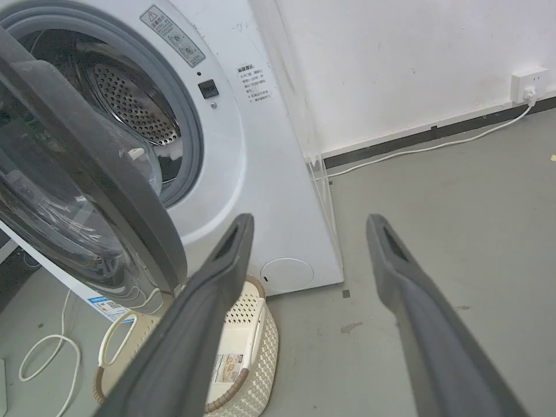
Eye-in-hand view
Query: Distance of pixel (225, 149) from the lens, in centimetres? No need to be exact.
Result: Its depth is about 45cm.
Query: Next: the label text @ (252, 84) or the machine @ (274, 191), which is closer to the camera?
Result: That's the label text.
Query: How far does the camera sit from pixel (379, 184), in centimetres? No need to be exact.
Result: Roughly 88cm.
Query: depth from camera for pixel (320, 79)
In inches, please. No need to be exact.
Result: Estimated at 34in.
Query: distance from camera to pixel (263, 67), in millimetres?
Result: That's 359mm.
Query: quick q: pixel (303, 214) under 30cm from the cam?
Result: No.
